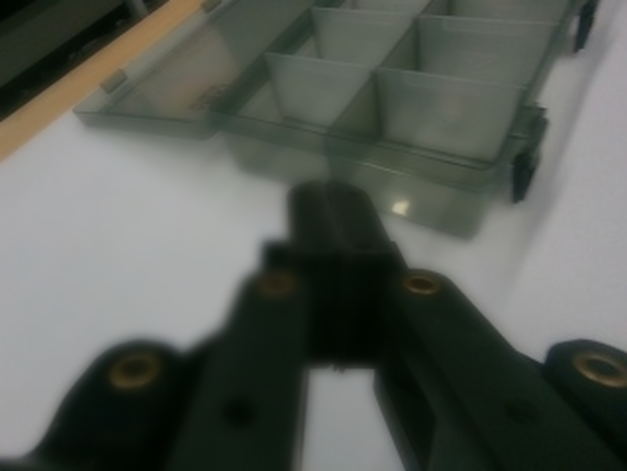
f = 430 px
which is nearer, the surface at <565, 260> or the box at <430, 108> the surface at <565, 260>
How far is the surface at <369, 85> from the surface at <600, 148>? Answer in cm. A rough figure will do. 11 centimetres
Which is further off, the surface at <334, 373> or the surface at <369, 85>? the surface at <369, 85>
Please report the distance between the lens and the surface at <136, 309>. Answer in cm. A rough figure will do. 19 centimetres
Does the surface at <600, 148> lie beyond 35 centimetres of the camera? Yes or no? no
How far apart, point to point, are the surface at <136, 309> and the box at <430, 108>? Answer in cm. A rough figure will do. 16 centimetres
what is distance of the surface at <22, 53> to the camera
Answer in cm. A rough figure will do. 137 centimetres
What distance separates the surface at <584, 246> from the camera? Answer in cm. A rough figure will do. 17 centimetres
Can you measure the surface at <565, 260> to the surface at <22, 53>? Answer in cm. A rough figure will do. 172 centimetres
